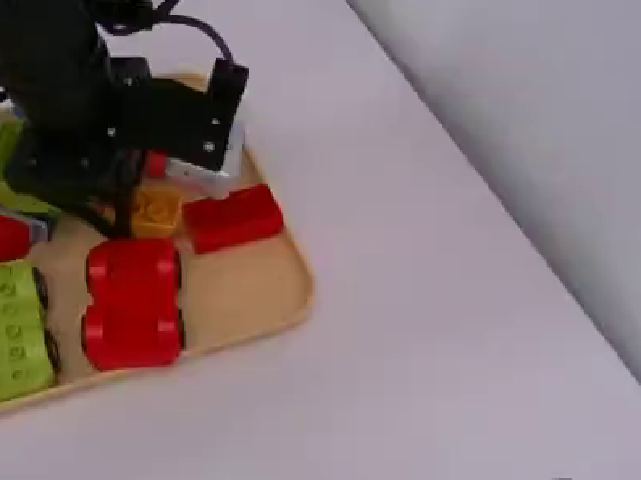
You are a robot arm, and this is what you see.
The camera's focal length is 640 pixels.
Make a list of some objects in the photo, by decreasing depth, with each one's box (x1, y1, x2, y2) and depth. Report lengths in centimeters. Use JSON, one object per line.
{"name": "red toy block", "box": [184, 184, 284, 254], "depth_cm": 44.2}
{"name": "red toy block", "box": [86, 239, 182, 309], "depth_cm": 40.6}
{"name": "red toy car", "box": [81, 239, 186, 370], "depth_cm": 38.8}
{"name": "red toy block", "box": [82, 302, 186, 372], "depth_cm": 38.2}

